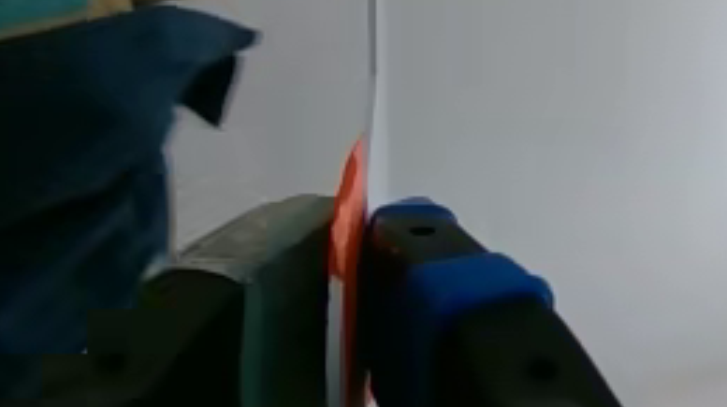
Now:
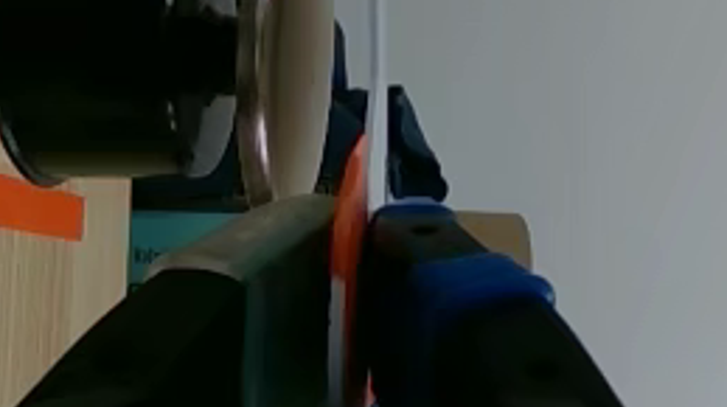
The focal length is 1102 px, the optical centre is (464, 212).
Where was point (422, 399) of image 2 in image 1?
on the gripper
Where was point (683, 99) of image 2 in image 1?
out of view
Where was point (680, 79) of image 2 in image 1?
out of view
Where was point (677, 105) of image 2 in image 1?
out of view
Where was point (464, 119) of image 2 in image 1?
out of view
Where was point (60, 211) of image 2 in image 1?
out of view
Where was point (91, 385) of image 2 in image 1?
on the gripper
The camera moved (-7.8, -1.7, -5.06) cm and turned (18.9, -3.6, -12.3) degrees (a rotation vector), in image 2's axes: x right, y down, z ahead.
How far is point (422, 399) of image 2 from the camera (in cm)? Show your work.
Match in image 1: it moves with the camera, so can't triangulate
Depth by eye ≈ 10.3 cm
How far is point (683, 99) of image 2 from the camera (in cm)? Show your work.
Match in image 1: out of view, so can't triangulate
Depth by eye ≈ 109.3 cm
